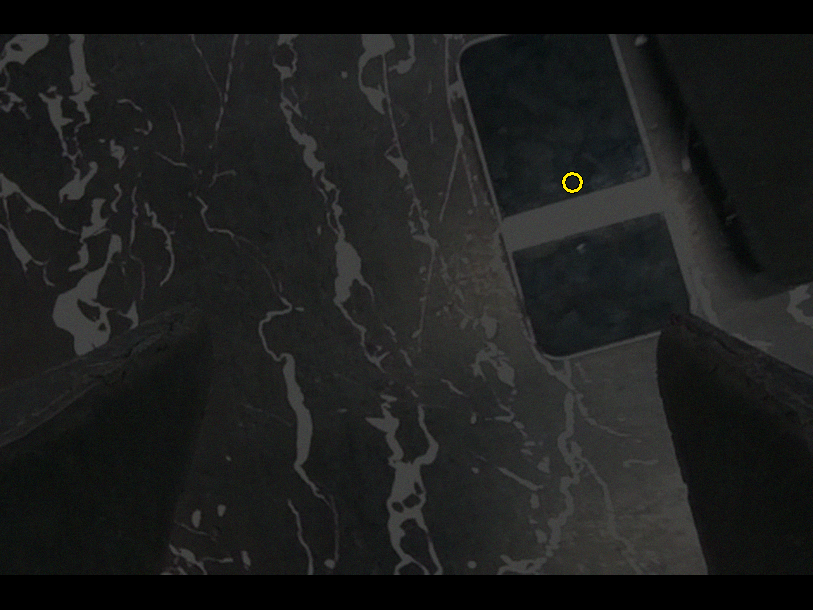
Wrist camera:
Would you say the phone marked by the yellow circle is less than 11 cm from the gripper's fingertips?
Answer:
No
